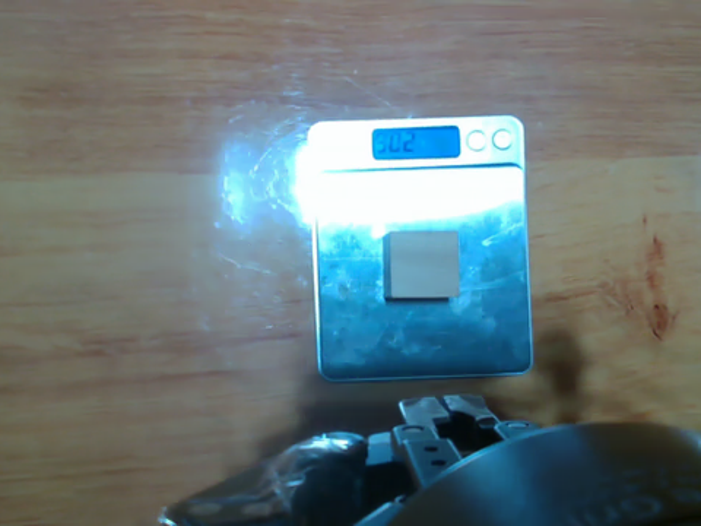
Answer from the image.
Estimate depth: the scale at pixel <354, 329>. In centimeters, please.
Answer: Approximately 31.9 cm.
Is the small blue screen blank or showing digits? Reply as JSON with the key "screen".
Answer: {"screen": "showing digits"}
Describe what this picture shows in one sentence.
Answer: A small square block sits on a silver digital scale on a wooden surface, with a bright glare on the left and part of a robot gripper at the bottom.
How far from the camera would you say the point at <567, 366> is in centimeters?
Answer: Looks like 33.8 cm.
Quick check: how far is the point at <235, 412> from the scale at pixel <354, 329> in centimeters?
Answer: Close to 7.3 cm.
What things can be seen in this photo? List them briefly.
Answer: digital scale, square block, wooden surface, robot gripper
